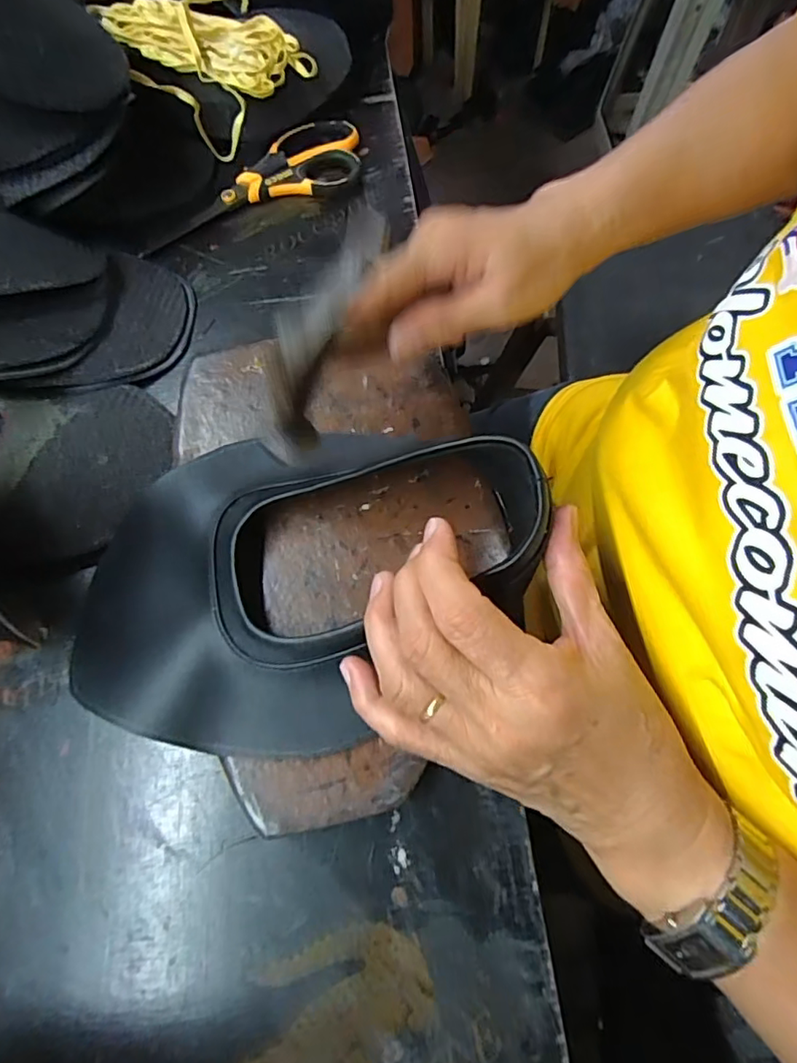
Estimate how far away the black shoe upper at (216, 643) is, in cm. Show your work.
Edges: (86, 596), (522, 596)
True size parallel to the image plane ≈ 20.8 cm
Size in pixels = 522 - 86 = 436 px
Focal length ≈ 560 px
Distance from the camera = focal length * true size / size in pixels = 560 * 20.8 / 436 = 26.7 cm
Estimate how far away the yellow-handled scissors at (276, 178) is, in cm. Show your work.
Edges: (138, 240), (361, 174)
True size parallel to the image plane ≈ 18.9 cm
Size in pixels = sqrt((361 - 138)^2 + (240 - 174)^2) = 233 px
Distance from the camera = focal length * true size / size in pixels = 560 * 18.9 / 233 = 45.4 cm
